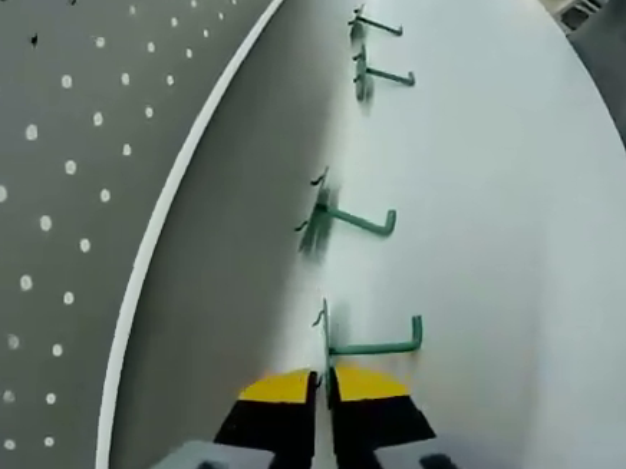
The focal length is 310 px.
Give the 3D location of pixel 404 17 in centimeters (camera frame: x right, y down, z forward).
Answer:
(8.7, -20.8, 22.8)

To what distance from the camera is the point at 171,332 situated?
14.3 cm

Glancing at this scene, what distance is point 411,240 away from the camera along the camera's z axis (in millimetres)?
149

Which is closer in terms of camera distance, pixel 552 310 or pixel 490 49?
pixel 552 310

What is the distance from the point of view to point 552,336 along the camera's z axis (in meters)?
0.12

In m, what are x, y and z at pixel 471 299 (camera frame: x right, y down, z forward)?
(0.079, 0.033, 0.134)

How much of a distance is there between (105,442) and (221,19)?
0.29 meters

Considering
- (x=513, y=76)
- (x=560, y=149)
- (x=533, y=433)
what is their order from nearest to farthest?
(x=533, y=433)
(x=560, y=149)
(x=513, y=76)

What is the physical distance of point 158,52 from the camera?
129 mm

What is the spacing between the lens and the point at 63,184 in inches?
3.67

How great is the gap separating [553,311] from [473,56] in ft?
0.69

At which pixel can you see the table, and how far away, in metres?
(529, 207), 0.148 metres

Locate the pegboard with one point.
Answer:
[40, 135]

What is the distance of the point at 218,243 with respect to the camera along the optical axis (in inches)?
6.27

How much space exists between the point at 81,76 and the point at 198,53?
3.81 inches

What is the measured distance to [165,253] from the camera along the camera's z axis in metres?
0.16

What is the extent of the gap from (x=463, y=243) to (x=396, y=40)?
182 millimetres

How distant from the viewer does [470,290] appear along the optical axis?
136mm
